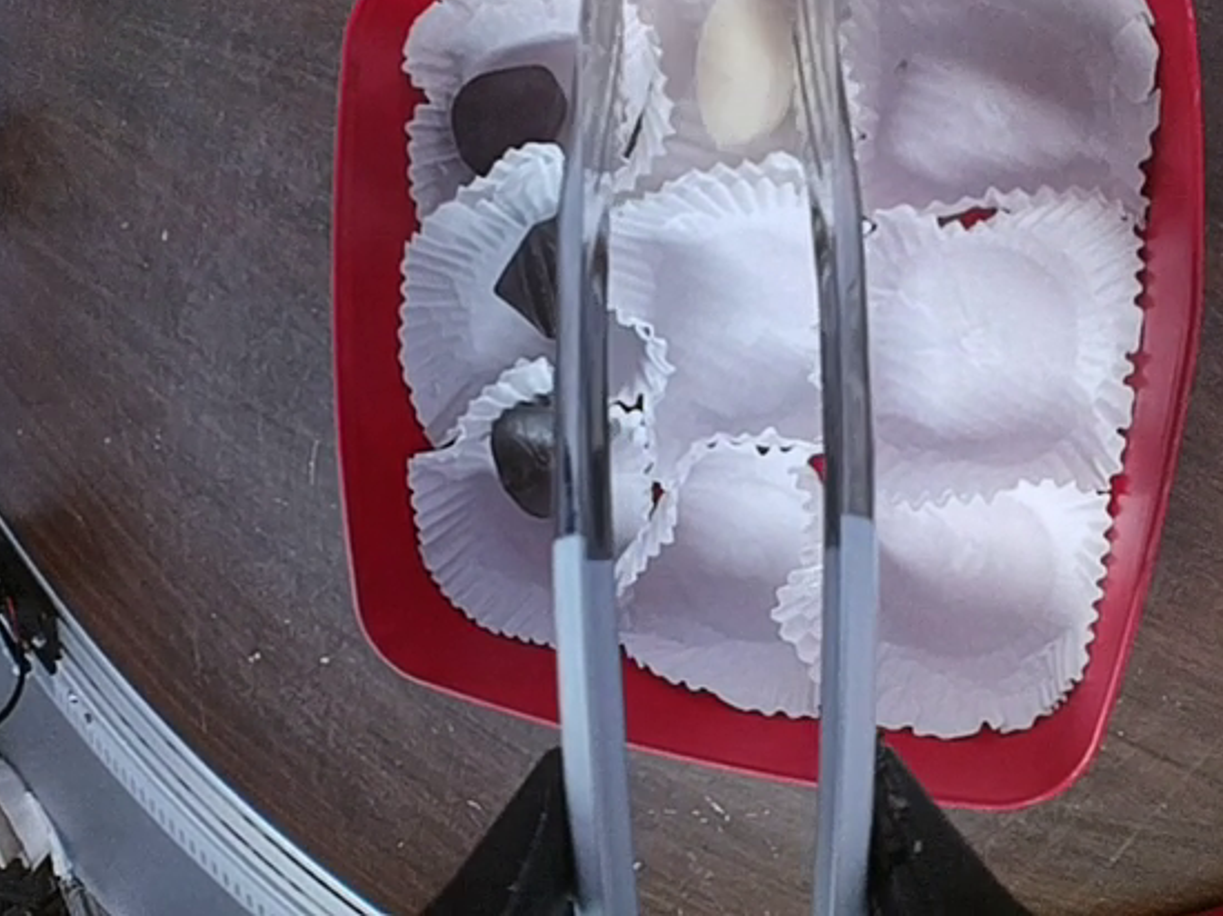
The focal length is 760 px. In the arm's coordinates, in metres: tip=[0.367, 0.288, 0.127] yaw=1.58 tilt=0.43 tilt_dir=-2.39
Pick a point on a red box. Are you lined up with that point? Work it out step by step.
Red box: at (992, 770)
Going straight down, the gripper lands at: (721, 780)
Offset right in the picture: about 0.043 m
Offset up in the picture: about -0.041 m
Picture right, in the arm's axes = (cos(yaw), sin(yaw)) = (cos(1.58), sin(1.58)) = (-0.009, 1.000)
Picture up, in the arm's axes = (-sin(yaw), cos(yaw)) = (-1.000, -0.009)
Move = offset right * picture right + offset up * picture up = 0.043 * (-0.009, 1.000) + (-0.041) * (-1.000, -0.009) = (0.041, 0.043) m
New position = tip + move = (0.367, 0.288) + (0.041, 0.043) = (0.408, 0.331) m
Length of the move = sqrt(0.041^2 + 0.043^2) = 0.059 m
Lined up (within 0.02 m)? 0.059 >= 0.02, so no
